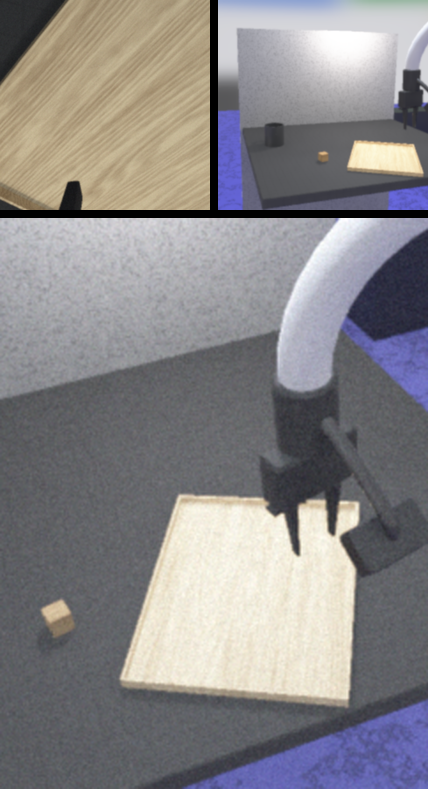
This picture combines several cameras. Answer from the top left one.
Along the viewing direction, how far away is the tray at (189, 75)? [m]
Around 0.235m.
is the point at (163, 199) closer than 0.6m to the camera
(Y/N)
Y.
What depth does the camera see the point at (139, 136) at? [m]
The point at (139, 136) sits about 0.273m away.
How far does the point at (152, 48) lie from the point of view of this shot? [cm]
Approximately 22.6cm.
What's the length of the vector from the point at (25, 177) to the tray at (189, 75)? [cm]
16.1cm
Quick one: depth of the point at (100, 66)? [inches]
Maybe 9.4in.
